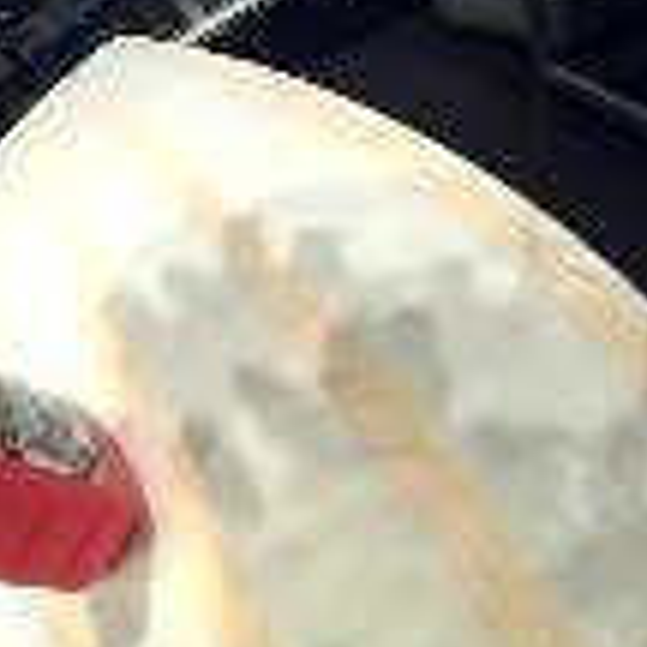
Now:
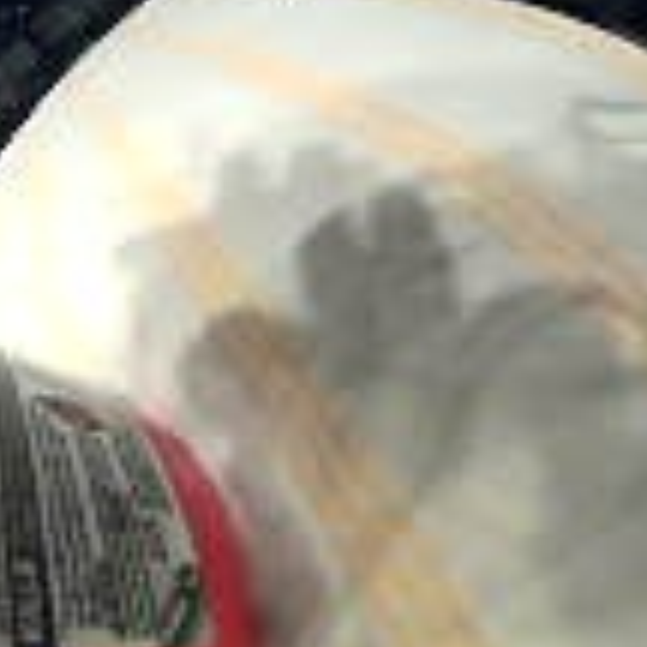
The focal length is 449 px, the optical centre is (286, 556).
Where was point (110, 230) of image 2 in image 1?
[41, 274]
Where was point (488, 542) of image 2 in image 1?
[210, 456]
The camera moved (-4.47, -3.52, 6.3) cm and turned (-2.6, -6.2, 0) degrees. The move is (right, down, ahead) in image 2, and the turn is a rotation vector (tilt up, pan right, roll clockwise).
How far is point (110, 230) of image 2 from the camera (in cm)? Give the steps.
Same point in image 1: (41, 274)
Lens distortion: too large to triangulate
Depth by eye ≈ 15.9 cm
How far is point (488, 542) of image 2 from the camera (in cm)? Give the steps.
Same point in image 1: (210, 456)
Lens distortion: too large to triangulate
Depth by eye ≈ 7.6 cm
